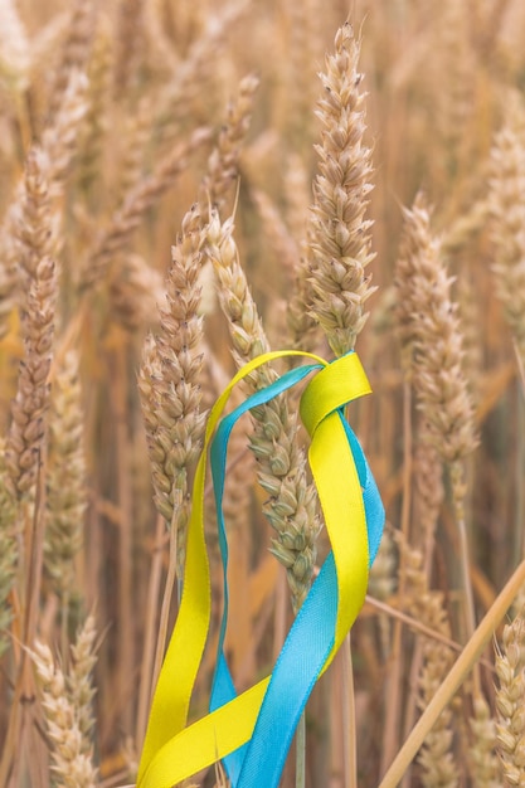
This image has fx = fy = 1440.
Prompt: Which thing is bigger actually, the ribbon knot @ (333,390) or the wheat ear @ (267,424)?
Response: The wheat ear

